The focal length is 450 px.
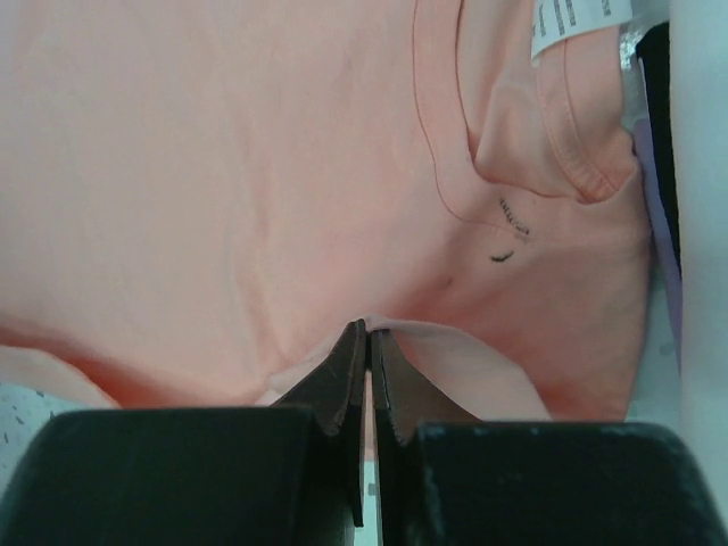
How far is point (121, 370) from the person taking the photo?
0.397 meters

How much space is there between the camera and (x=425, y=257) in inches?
9.23

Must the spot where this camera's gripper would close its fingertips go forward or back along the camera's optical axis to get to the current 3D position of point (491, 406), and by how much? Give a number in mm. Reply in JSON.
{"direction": "forward", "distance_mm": 42}

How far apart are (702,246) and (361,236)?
0.519 ft

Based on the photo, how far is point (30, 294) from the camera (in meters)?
0.426

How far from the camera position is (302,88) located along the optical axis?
23.6 centimetres

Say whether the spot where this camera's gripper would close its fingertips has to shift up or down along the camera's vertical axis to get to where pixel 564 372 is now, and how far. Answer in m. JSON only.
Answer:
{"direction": "down", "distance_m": 0.028}

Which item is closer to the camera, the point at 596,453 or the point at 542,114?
the point at 596,453

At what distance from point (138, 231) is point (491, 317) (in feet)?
0.855

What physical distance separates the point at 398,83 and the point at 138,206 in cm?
21.5

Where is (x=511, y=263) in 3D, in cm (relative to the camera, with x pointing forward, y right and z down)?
(21.6, 6.7, -0.8)

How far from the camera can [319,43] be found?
224mm

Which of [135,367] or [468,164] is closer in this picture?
[468,164]

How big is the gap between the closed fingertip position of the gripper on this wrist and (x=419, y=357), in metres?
0.031

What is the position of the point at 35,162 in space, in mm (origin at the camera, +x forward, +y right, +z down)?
(358, -273, -96)

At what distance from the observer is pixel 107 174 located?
0.324 metres

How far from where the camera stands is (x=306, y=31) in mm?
225

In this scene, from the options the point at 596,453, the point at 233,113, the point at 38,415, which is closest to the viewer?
the point at 596,453

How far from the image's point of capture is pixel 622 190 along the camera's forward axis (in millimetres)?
185

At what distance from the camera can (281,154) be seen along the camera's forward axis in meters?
0.254

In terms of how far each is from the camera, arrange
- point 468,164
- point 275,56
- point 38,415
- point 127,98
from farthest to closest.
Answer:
point 38,415
point 127,98
point 275,56
point 468,164

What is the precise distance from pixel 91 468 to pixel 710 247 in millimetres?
150

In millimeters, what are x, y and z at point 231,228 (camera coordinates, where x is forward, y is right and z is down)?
(288, -91, -33)

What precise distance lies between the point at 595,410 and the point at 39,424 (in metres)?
0.580

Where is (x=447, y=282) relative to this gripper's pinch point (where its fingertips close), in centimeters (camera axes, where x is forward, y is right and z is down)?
(8.4, 4.0, -1.7)

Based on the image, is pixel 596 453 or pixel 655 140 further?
pixel 655 140

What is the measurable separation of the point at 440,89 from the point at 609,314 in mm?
129
